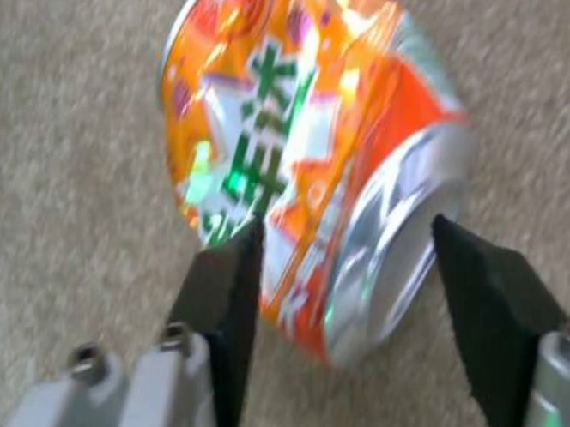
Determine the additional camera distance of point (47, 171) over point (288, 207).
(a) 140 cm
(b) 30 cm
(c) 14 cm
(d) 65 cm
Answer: c
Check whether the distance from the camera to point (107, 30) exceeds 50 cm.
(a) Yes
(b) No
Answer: b
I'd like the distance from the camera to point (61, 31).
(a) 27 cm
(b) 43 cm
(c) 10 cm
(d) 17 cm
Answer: a
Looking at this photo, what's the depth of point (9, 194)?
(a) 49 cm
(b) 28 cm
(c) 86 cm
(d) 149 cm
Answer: b
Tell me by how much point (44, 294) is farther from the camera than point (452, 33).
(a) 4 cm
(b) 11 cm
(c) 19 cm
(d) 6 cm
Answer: b
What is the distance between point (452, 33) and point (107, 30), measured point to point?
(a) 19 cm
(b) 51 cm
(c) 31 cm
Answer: a
